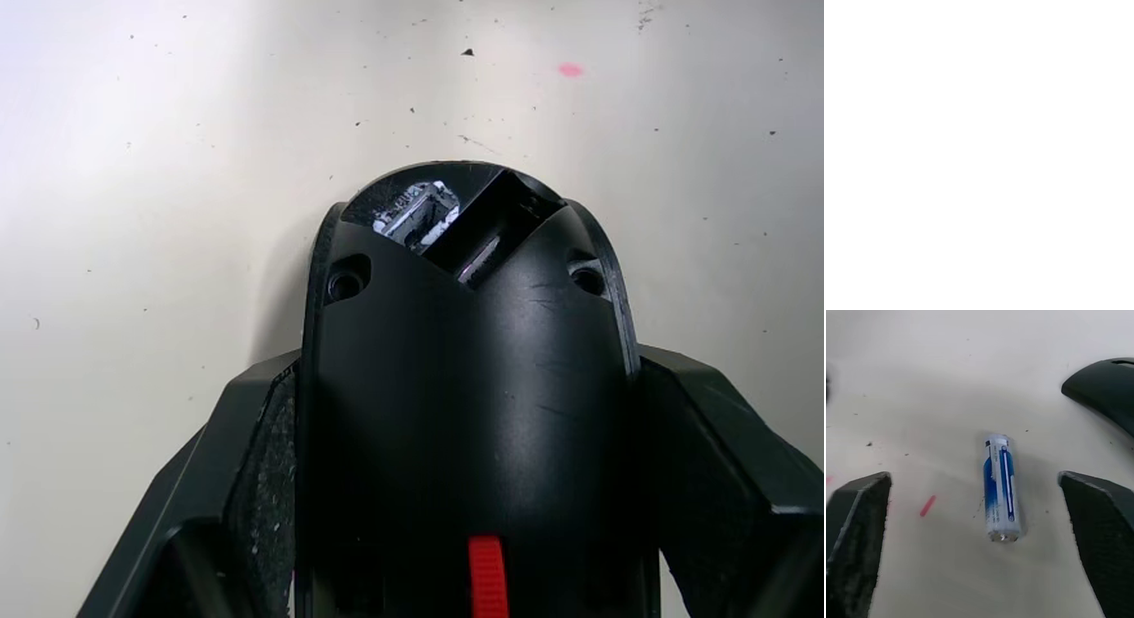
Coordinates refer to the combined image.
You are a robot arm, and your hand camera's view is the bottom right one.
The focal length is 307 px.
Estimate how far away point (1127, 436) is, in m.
0.152
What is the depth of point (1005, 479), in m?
0.133
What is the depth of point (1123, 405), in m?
0.143
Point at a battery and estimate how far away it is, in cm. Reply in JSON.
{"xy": [1001, 486], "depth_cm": 13.1}
